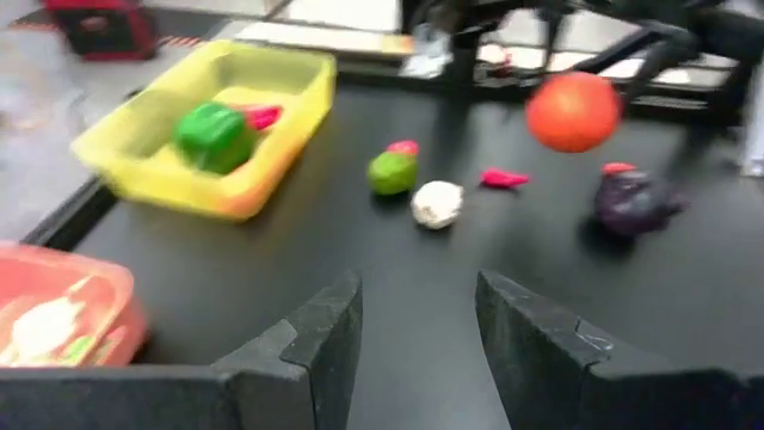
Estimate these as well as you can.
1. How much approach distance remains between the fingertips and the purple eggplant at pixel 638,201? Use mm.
250 mm
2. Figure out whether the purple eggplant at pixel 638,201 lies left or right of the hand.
right
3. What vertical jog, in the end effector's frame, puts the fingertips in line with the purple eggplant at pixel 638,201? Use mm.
53 mm down
